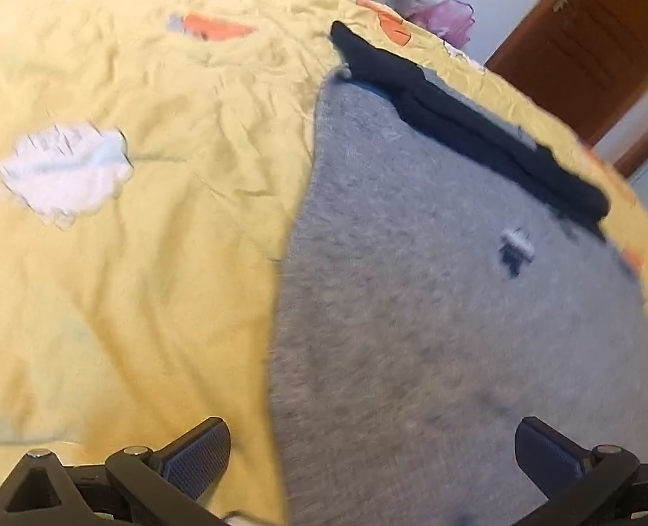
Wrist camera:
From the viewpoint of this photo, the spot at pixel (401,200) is 29.3 cm away.
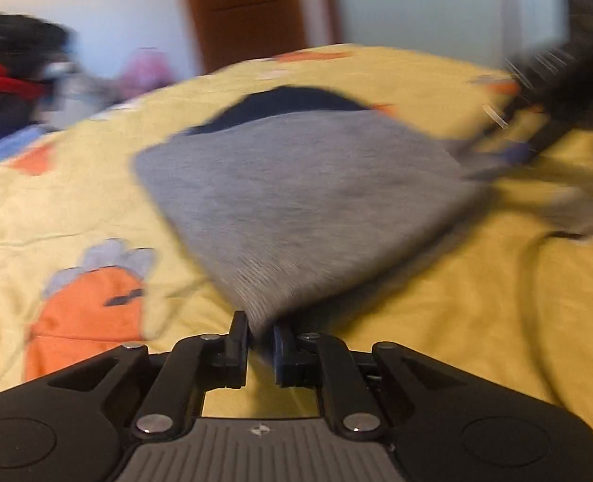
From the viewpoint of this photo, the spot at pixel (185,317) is 17.6 cm away.
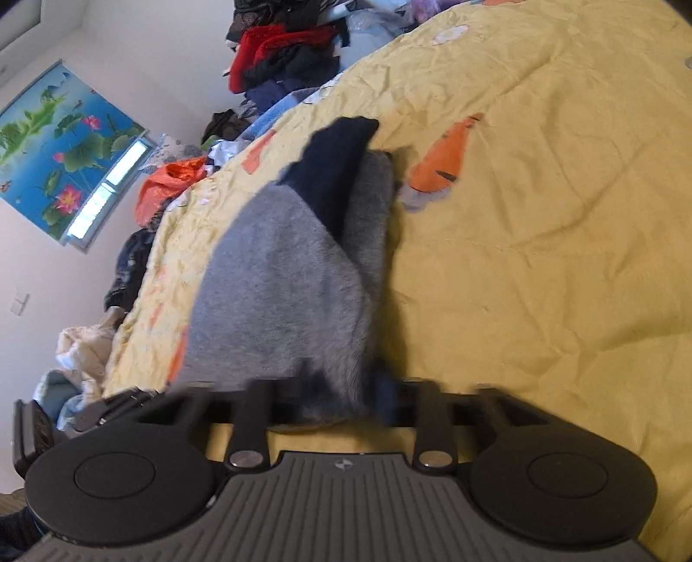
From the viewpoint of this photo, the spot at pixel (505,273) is 13.0 cm away.
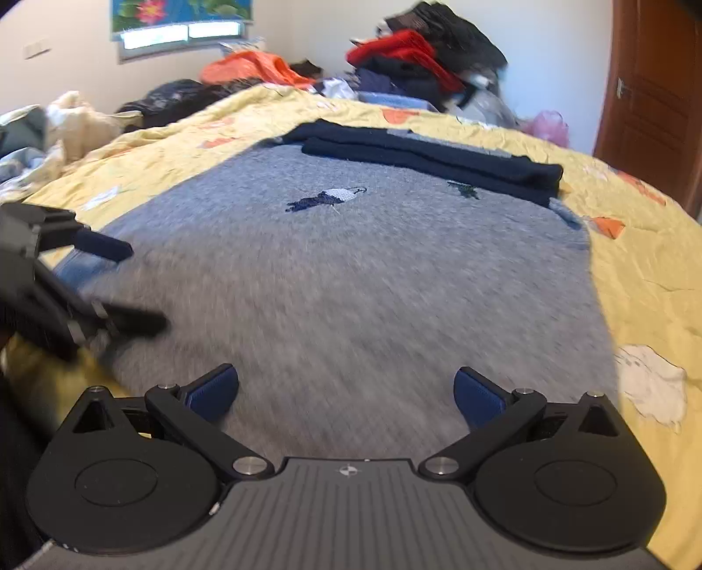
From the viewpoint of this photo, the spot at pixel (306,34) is 224.8 cm away.
